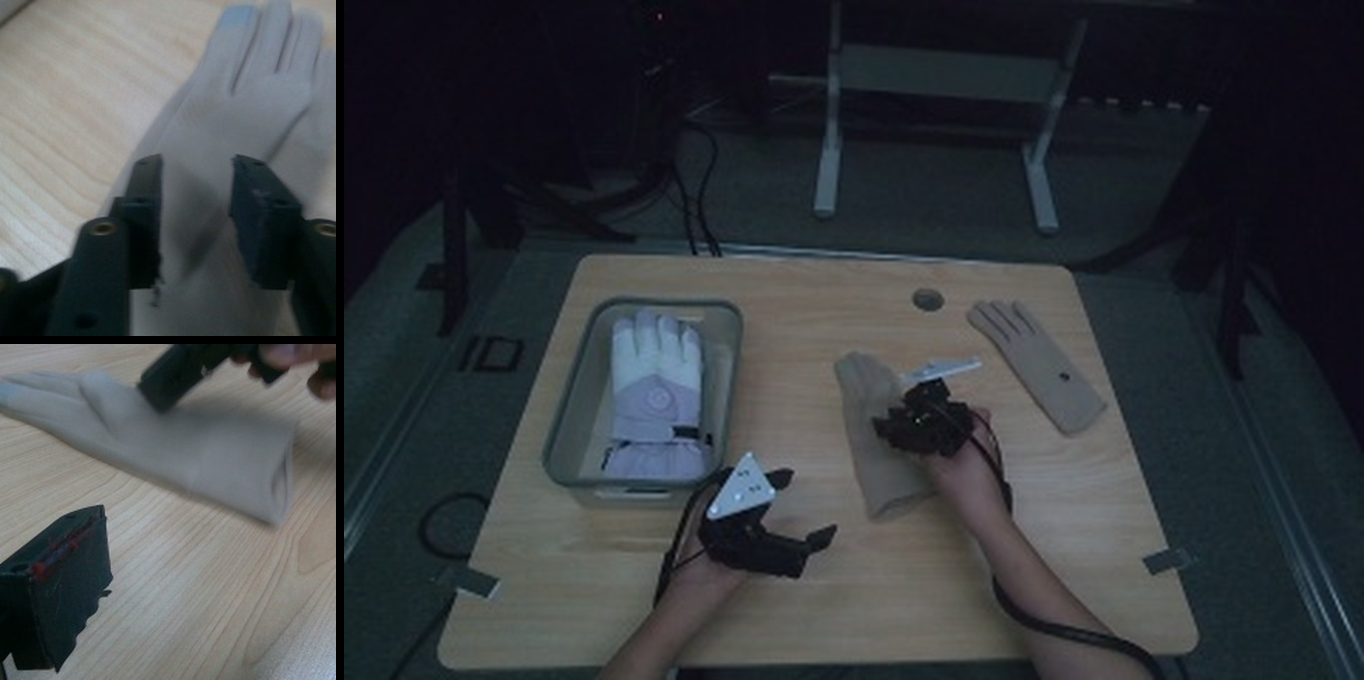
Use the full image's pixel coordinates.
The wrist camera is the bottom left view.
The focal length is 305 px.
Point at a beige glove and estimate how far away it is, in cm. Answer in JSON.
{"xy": [195, 455], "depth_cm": 21.0}
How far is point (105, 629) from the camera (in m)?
0.13
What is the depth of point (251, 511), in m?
0.19
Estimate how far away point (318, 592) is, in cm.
15.7
